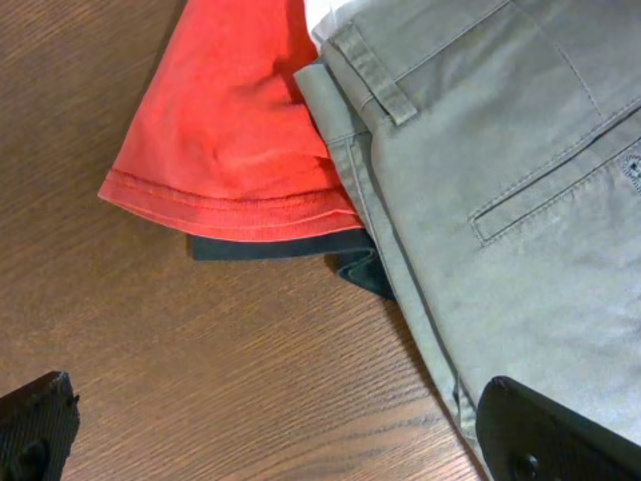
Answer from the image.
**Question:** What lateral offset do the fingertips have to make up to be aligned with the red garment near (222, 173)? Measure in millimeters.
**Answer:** Close to 28mm to the left.

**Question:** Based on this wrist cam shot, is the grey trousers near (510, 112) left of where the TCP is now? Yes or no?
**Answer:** No.

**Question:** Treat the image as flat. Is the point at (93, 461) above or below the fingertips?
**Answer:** In the image, the point at (93, 461) is below the fingertips.

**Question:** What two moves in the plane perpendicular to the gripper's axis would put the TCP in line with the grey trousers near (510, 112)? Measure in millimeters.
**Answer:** Go 100mm to the right and 44mm up.

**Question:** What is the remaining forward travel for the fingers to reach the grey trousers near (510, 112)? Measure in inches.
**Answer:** Still 4.7in.

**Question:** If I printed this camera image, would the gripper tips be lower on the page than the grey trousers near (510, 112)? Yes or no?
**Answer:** Yes.

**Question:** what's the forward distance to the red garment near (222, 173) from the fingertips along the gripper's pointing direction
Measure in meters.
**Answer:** Still 0.140m.

